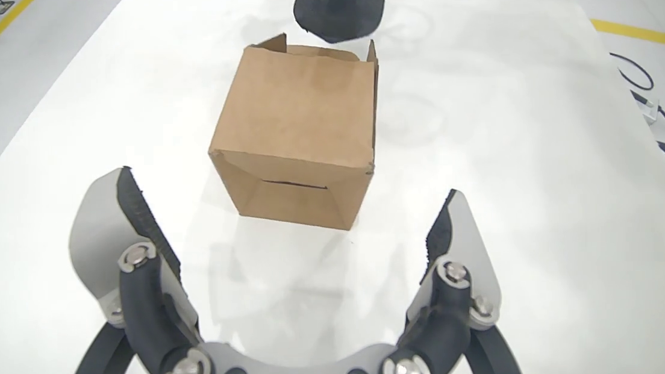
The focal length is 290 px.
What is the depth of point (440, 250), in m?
0.096
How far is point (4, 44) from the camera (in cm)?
132.7
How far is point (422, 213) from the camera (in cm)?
21.2
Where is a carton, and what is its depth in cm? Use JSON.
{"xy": [291, 147], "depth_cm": 14.2}
